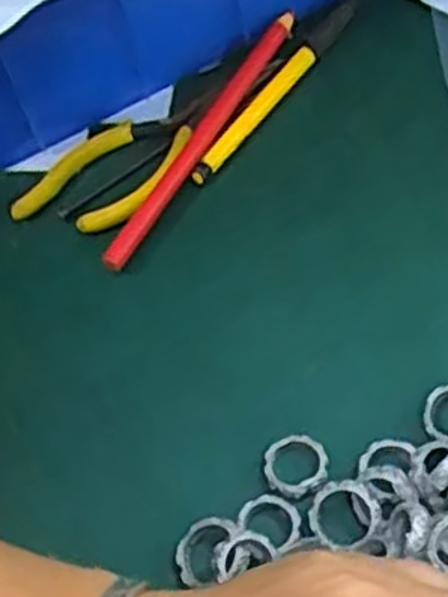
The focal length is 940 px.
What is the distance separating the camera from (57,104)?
447 mm

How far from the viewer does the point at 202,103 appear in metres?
0.44

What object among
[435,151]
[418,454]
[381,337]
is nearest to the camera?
[418,454]

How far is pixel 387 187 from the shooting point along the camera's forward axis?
41.1cm

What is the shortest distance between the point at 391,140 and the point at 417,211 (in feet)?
0.13

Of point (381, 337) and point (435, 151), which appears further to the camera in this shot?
point (435, 151)

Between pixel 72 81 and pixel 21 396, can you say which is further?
pixel 72 81

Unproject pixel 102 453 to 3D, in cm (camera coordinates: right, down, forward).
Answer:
(-4.8, 6.2, 37.6)

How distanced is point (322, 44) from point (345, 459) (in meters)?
0.22

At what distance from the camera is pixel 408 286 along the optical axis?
1.263 feet

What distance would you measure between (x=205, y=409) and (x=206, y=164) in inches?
4.64

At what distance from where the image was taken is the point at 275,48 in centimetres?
44.9

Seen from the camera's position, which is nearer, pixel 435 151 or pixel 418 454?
pixel 418 454

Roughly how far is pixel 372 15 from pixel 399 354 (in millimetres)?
188

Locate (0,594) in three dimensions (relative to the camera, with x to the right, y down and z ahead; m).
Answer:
(-0.059, 0.078, 0.249)

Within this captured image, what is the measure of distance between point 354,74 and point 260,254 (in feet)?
0.36

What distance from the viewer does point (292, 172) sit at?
42.5 cm

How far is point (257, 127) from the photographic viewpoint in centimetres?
44.2

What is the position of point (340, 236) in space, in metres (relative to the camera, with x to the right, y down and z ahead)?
(0.050, -0.026, 0.402)

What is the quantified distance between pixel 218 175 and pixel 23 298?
0.337ft

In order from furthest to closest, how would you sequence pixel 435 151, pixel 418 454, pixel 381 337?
pixel 435 151, pixel 381 337, pixel 418 454

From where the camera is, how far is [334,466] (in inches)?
13.43

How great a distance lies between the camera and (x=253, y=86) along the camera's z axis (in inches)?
17.37
